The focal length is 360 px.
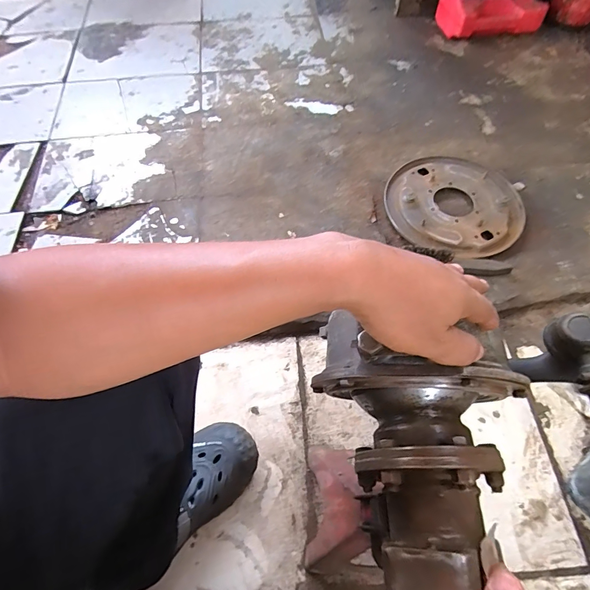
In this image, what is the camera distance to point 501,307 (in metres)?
0.706

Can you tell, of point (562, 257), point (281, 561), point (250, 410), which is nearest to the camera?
point (281, 561)

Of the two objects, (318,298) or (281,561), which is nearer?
(318,298)

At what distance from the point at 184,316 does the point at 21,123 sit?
1010mm

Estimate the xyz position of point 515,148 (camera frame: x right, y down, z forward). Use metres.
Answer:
(0.533, -0.353, 0.881)

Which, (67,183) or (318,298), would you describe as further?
(67,183)

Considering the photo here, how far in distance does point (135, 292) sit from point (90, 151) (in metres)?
0.858

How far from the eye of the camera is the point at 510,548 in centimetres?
54.5

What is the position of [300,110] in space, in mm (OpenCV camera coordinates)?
(15, -482, 953)

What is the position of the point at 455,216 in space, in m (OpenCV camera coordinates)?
(0.346, -0.169, 0.788)

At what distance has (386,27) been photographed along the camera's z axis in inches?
42.23

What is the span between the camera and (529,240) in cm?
75.6

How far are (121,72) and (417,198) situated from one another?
0.855 meters

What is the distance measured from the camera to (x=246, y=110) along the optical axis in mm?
950

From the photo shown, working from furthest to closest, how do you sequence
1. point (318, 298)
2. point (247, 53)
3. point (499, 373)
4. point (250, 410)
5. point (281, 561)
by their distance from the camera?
point (247, 53)
point (250, 410)
point (281, 561)
point (499, 373)
point (318, 298)

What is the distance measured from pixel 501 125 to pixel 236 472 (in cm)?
99.1

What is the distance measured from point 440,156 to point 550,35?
22.15 inches

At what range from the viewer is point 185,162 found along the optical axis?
0.878m

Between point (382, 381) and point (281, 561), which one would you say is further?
point (281, 561)

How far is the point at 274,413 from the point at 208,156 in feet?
2.046

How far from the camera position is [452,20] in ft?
3.261

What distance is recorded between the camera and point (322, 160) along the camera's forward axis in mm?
880

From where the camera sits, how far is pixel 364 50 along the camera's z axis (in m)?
1.040
